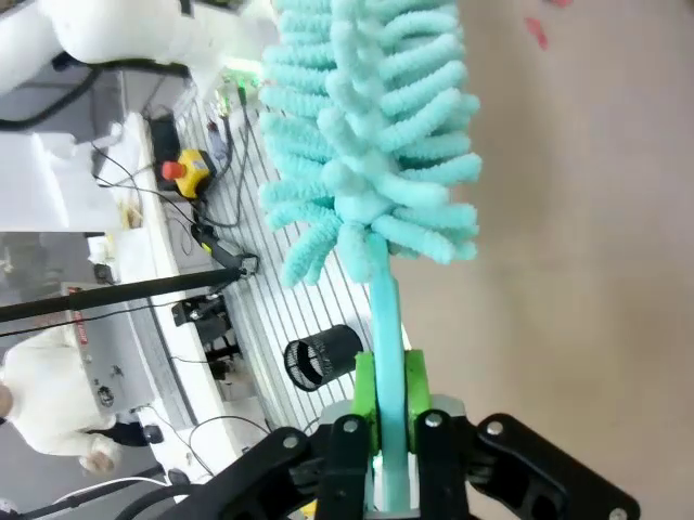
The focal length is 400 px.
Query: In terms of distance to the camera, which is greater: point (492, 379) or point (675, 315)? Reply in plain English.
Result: Point (492, 379) is more distant.
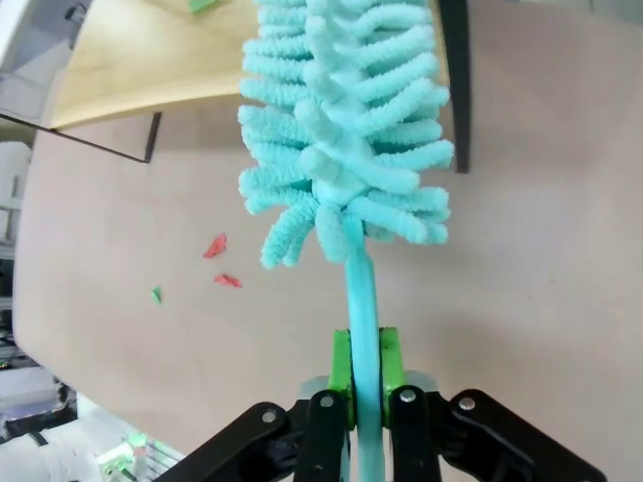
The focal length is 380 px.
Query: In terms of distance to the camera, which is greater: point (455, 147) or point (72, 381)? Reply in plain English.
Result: Point (72, 381) is more distant.
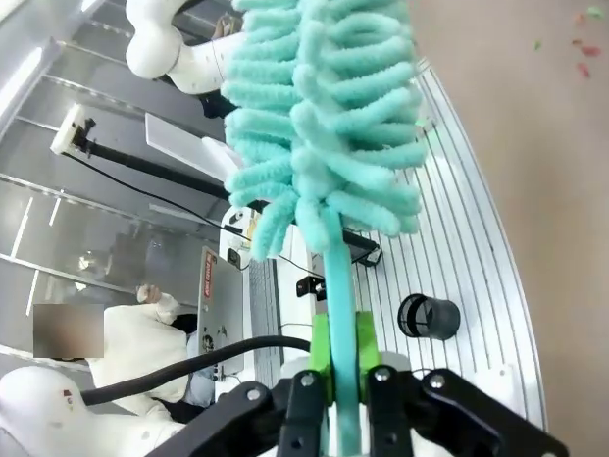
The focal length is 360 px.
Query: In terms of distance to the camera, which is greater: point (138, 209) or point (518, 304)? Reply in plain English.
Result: Point (138, 209) is more distant.
